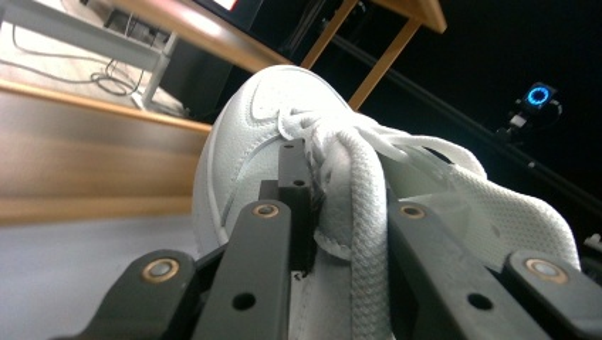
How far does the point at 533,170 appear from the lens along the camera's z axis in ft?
3.529

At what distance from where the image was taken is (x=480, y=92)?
118.2cm

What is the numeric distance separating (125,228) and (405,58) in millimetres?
1323

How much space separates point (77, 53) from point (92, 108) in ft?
7.152

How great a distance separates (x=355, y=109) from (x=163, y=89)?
198.4 centimetres

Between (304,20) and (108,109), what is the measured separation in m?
1.344

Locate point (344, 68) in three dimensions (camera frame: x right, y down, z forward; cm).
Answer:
(21.7, -48.9, 148.8)

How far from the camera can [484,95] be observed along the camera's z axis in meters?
1.175

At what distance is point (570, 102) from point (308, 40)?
1.113 meters

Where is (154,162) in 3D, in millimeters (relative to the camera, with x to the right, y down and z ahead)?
(-186, -9, 392)

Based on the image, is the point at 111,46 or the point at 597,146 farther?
the point at 111,46

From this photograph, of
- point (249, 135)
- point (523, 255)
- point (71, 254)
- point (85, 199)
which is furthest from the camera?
point (85, 199)

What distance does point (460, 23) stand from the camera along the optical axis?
4.003 feet

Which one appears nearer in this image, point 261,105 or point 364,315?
point 364,315

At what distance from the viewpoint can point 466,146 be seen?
3.926 ft

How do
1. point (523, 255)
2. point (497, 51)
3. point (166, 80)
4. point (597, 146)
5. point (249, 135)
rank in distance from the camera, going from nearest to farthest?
point (523, 255) < point (249, 135) < point (597, 146) < point (497, 51) < point (166, 80)

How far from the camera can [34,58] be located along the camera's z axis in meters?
1.689

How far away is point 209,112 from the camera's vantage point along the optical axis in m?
1.976

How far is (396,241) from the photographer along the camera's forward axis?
0.226ft

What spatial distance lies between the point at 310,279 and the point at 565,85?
137.6 centimetres

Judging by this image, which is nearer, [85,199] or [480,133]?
[85,199]

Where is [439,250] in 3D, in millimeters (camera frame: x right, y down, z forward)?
(28, 16, 61)

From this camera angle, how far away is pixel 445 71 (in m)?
1.247
